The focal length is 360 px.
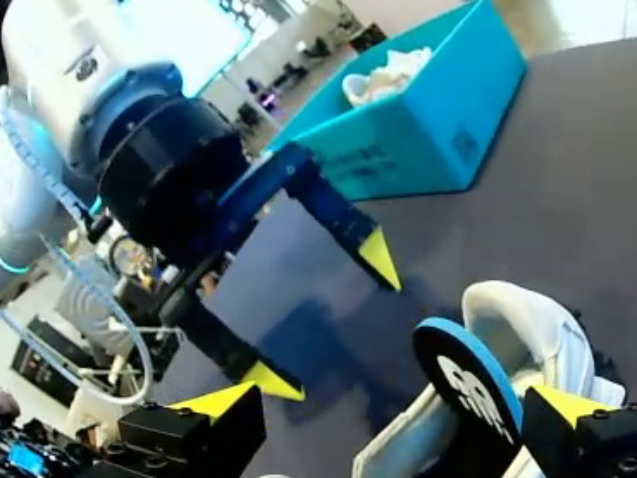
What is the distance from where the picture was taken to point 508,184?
0.344 m

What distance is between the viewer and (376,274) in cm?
21.7

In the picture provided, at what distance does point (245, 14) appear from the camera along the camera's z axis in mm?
5698

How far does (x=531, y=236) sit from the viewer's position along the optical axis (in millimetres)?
281

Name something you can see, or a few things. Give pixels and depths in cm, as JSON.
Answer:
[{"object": "insole", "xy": [462, 375], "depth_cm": 13.7}]

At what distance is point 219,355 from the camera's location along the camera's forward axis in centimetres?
19.6

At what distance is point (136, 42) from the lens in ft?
4.331

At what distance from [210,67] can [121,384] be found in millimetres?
3447

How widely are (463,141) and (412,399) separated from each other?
0.284 metres

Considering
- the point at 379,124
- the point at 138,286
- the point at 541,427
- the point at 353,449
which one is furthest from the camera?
the point at 138,286

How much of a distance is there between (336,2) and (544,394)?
6739 mm

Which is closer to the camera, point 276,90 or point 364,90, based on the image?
point 364,90

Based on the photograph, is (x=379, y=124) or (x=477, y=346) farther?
(x=379, y=124)

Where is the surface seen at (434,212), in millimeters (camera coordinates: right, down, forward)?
(134, -32, 407)

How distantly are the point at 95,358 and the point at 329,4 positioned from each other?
625.8 centimetres

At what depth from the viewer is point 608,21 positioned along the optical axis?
71.53 inches

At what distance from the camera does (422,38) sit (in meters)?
0.546

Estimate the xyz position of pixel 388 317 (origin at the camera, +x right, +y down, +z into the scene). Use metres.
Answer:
(0.069, 0.079, 0.355)
